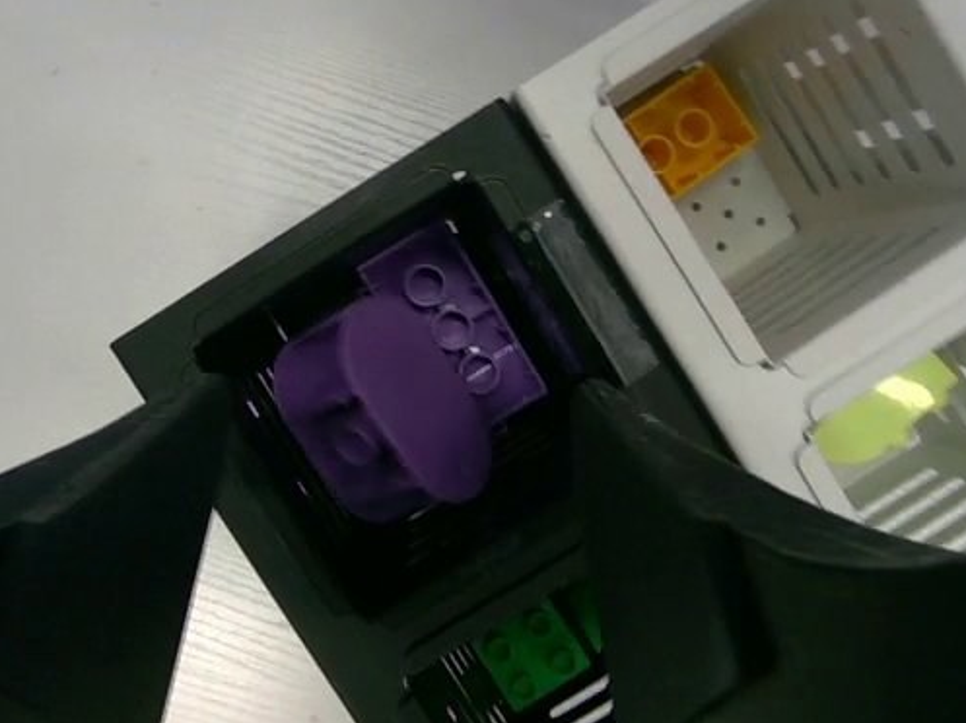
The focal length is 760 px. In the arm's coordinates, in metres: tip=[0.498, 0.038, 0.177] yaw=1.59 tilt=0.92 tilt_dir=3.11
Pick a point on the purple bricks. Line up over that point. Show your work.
Purple bricks: at (411, 383)
Where the gripper would land: (390, 379)
Offset right in the image ≈ 0.006 m
Offset up in the image ≈ -0.001 m
Image right, in the arm's axes = (cos(yaw), sin(yaw)) = (cos(1.59), sin(1.59)) = (-0.019, 1.000)
Image up, in the arm's axes = (-sin(yaw), cos(yaw)) = (-1.000, -0.019)
Move = offset right * image right + offset up * image up = 0.006 * (-0.019, 1.000) + (-0.001) * (-1.000, -0.019) = (0.001, 0.006) m
New position = tip + move = (0.498, 0.038) + (0.001, 0.006) = (0.499, 0.044) m
Distance to move = sqrt(0.001^2 + 0.006^2) = 0.006 m
Lined up before the move (within 0.02 m)? 0.006 < 0.02, so yes
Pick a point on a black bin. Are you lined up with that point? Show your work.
Black bin: at (168, 364)
Where the gripper would land: (390, 379)
Offset right in the image ≈ -0.050 m
Offset up in the image ≈ 0.005 m
Image right, in the arm's axes = (cos(yaw), sin(yaw)) = (cos(1.59), sin(1.59)) = (-0.019, 1.000)
Image up, in the arm's axes = (-sin(yaw), cos(yaw)) = (-1.000, -0.019)
Move = offset right * image right + offset up * image up = -0.050 * (-0.019, 1.000) + 0.005 * (-1.000, -0.019) = (-0.004, -0.050) m
New position = tip + move = (0.498, 0.038) + (-0.004, -0.050) = (0.494, -0.012) m
Distance to move = sqrt((-0.004)^2 + (-0.050)^2) = 0.050 m
Lined up (within 0.02 m)? 0.050 >= 0.02, so no
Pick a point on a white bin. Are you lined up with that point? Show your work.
White bin: at (897, 4)
Where the gripper would land: (390, 379)
Offset right in the image ≈ 0.120 m
Offset up in the image ≈ 0.090 m
Image right, in the arm's axes = (cos(yaw), sin(yaw)) = (cos(1.59), sin(1.59)) = (-0.019, 1.000)
Image up, in the arm's axes = (-sin(yaw), cos(yaw)) = (-1.000, -0.019)
Move = offset right * image right + offset up * image up = 0.120 * (-0.019, 1.000) + 0.090 * (-1.000, -0.019) = (-0.092, 0.118) m
New position = tip + move = (0.498, 0.038) + (-0.092, 0.118) = (0.406, 0.156) m
Distance to move = sqrt((-0.092)^2 + 0.118^2) = 0.150 m
Lined up (within 0.02 m)? 0.150 >= 0.02, so no
